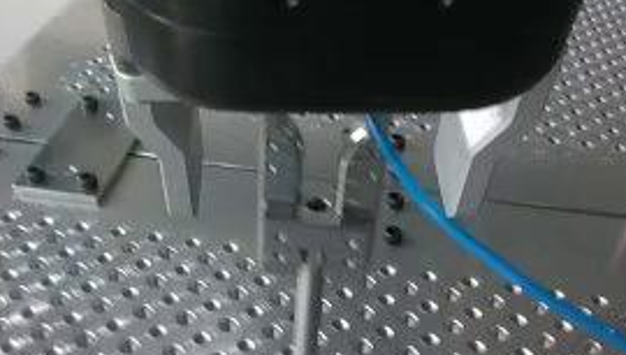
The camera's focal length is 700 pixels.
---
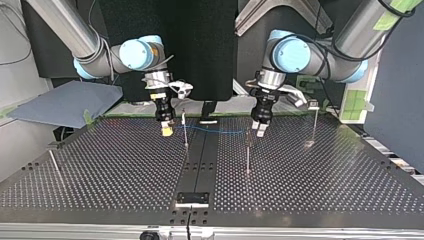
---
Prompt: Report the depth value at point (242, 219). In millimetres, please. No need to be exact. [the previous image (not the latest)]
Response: Point (242, 219) sits about 378 mm away.

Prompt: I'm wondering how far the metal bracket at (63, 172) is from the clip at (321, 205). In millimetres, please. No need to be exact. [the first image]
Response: My estimate is 242 mm.

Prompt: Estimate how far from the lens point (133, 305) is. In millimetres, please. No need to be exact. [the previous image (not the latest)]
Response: About 324 mm.

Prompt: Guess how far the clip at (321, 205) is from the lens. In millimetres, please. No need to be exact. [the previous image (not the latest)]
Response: Somewhere near 198 mm.

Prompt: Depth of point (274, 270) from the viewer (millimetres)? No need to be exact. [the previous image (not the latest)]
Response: Looks like 200 mm.

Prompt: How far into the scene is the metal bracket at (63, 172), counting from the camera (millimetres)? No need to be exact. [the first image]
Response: I'd estimate 392 mm.

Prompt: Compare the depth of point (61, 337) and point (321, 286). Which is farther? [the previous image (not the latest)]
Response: Point (61, 337) sits farther back.

